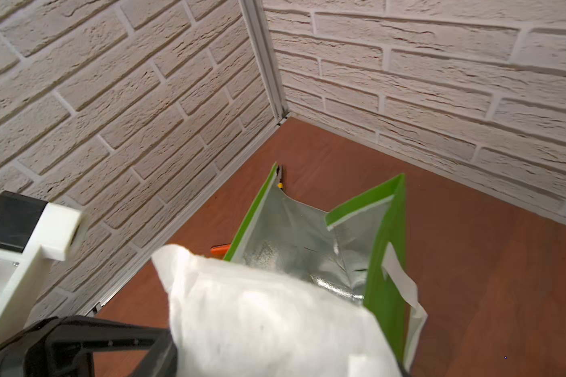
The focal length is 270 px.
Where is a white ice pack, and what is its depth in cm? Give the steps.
Pixel: (270, 341)
Opposite edges: (171, 335), (384, 335)
Apparent size = 384 - 171 = 213 px
Actual size ~ 5.7 cm
Distance = focal length * actual size / apparent size = 270 * 5.7 / 213 = 7.2 cm
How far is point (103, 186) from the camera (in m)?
0.53
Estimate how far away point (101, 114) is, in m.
0.49
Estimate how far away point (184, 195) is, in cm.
67.1
